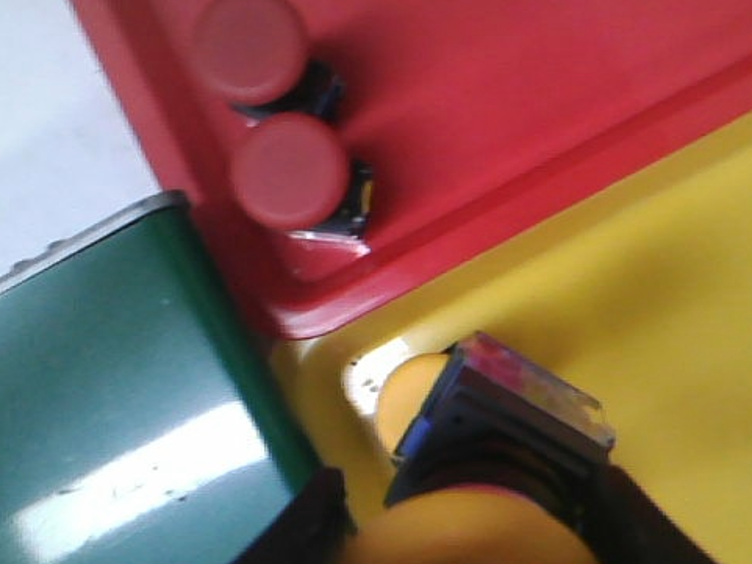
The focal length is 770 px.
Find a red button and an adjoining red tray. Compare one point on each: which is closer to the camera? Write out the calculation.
Red button: pixel (250, 38), depth ≈ 25.8 cm
Adjoining red tray: pixel (515, 85), depth ≈ 33.5 cm
Compare the depths: 25.8 < 33.5
Closer to the camera: red button
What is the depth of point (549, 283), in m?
0.333
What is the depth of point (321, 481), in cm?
10.8
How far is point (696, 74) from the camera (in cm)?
33.3
